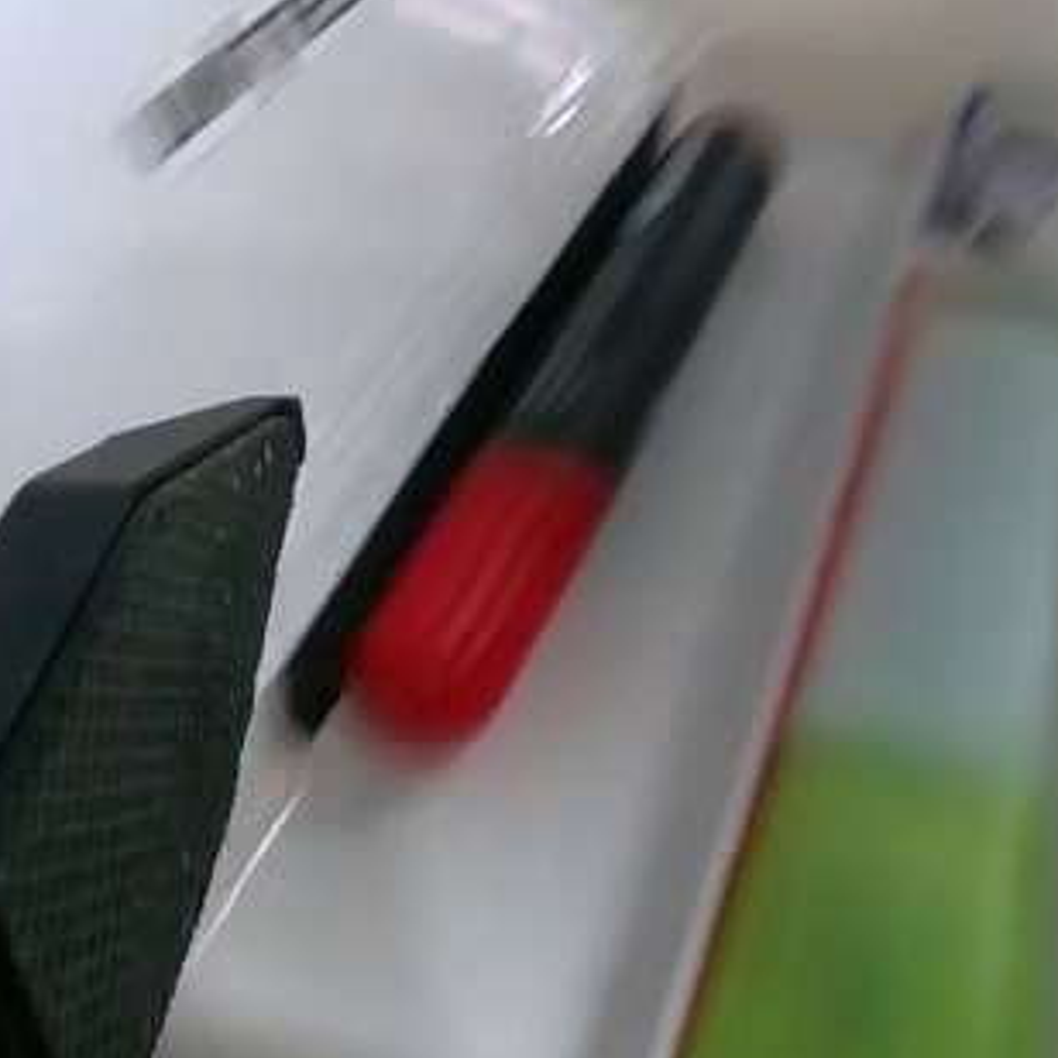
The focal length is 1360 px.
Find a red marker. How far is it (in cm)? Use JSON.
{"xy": [437, 657], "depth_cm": 13.7}
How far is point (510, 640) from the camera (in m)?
0.142
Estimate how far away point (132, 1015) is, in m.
0.071
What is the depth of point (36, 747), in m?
0.060
